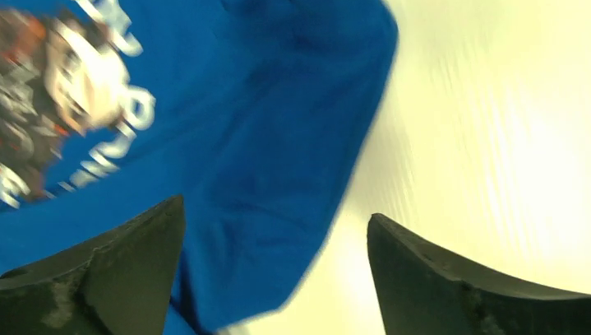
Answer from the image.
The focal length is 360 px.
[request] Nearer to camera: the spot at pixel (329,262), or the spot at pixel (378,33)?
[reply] The spot at pixel (378,33).
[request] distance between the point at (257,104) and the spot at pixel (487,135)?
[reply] 13.8 cm.
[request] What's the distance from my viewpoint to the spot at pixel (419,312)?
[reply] 9.5 cm.
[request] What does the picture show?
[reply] A blurry view of a blue printed garment on a pale surface, with two dark gripper fingers in the foreground.
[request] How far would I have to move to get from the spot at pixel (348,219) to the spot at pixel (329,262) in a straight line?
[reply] 3.3 cm.
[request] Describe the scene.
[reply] A piece of blue fabric, apparently a T-shirt, lies on a pale cream surface, with a printed graphic and white lettering at the upper left. Two dark gripper fingers reach in from the bottom corners. The image is rather blurry.
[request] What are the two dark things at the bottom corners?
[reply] They are the gripper's fingers.
